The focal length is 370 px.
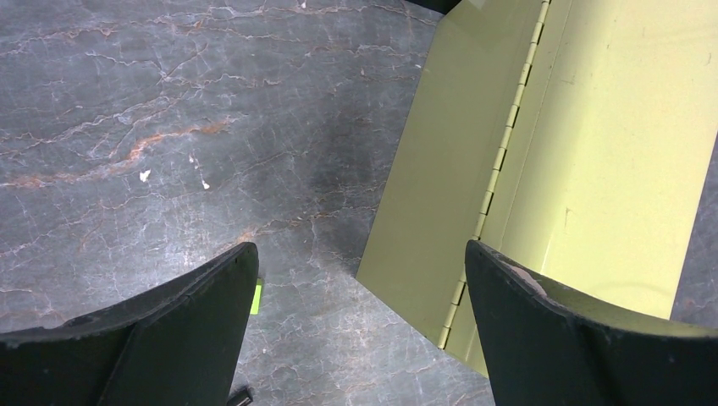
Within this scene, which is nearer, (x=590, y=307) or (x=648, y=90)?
(x=590, y=307)

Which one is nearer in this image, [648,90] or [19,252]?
[648,90]

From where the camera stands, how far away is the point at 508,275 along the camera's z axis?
0.104 m

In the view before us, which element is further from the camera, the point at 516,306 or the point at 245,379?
the point at 245,379

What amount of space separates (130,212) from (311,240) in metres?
0.151

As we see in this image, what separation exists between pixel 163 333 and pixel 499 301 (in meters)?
0.090

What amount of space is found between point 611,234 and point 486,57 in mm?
137

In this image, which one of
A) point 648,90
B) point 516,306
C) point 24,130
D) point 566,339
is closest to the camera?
point 566,339

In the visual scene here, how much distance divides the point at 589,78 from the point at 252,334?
316 mm

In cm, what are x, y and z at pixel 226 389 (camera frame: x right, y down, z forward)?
(-4.4, 5.9, 11.5)

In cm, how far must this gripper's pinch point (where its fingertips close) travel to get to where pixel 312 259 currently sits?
20.2

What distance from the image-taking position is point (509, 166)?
0.190 m

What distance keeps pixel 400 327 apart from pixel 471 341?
201 millimetres

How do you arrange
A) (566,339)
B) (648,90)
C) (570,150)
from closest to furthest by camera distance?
1. (566,339)
2. (570,150)
3. (648,90)

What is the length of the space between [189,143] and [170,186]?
40mm

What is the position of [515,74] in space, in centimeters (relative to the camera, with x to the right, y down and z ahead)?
(8.5, -7.3, 20.5)

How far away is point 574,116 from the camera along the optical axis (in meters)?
0.179

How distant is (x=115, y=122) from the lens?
0.294m

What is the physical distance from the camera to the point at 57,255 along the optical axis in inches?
11.22

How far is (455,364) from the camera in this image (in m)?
0.389

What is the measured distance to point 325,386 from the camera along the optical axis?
13.74 inches

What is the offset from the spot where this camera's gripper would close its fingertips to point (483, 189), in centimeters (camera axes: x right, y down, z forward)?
(6.7, -2.6, 4.9)

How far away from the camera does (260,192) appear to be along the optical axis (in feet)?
1.075

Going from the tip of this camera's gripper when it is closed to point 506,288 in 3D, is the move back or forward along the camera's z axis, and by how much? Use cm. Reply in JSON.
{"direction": "back", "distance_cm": 4.5}

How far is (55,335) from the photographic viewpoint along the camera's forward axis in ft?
0.199

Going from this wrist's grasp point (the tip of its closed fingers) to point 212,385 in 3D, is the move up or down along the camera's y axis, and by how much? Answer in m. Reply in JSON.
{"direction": "down", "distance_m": 0.033}

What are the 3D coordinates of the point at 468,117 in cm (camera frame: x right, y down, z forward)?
(6.9, -5.7, 24.4)
